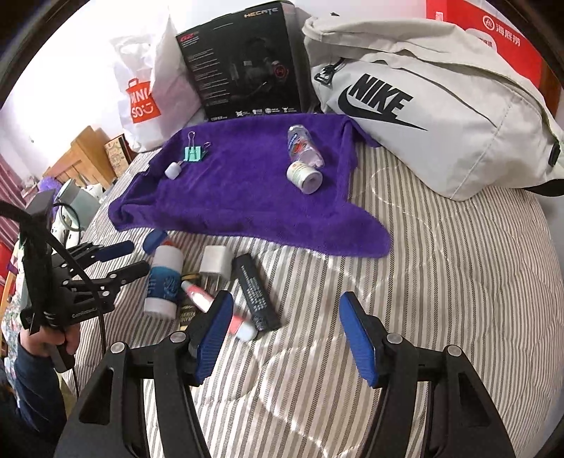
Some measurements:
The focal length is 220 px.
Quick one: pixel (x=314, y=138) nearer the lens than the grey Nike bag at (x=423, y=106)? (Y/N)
N
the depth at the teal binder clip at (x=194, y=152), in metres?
0.32 metres
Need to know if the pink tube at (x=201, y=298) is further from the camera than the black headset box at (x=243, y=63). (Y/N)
N
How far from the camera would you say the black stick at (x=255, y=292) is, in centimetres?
19 centimetres
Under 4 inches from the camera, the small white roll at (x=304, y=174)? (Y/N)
N
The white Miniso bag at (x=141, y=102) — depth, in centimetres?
29 centimetres
